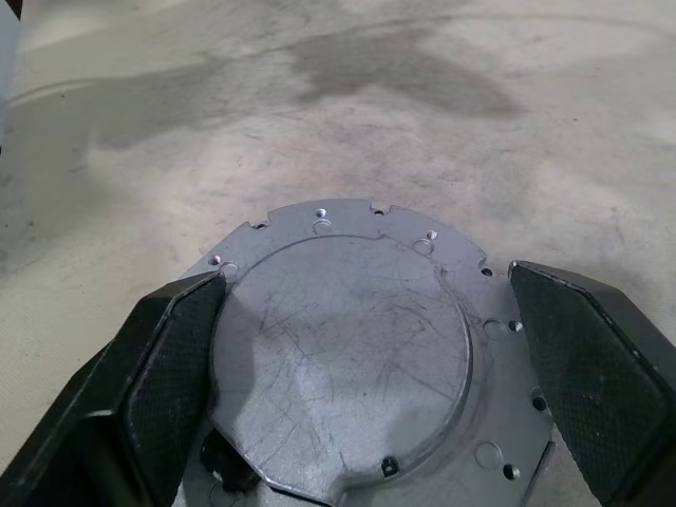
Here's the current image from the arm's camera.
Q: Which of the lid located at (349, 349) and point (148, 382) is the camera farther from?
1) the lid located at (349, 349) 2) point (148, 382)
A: 1
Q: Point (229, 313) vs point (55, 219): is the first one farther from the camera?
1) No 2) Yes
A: 1
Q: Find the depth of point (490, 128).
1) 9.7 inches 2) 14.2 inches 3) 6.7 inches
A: 3
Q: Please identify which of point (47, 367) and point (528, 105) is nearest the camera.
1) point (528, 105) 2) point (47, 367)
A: 2
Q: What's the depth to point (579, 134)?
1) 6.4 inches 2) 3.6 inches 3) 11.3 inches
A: 1
